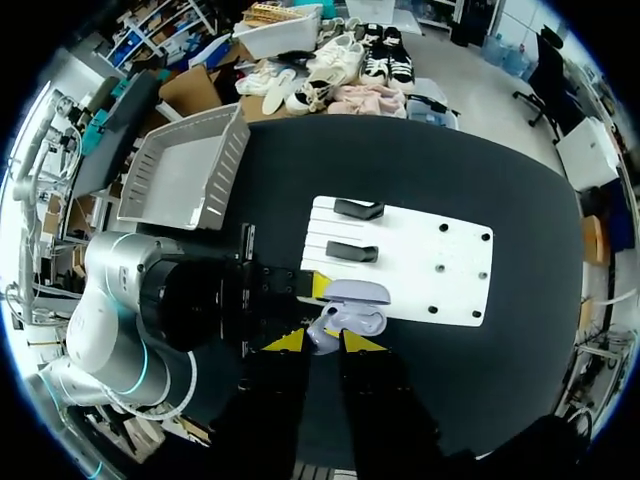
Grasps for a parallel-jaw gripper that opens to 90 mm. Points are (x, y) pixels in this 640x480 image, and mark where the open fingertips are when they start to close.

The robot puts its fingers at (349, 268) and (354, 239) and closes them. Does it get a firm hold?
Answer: Yes

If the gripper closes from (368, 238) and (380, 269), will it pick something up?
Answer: Yes

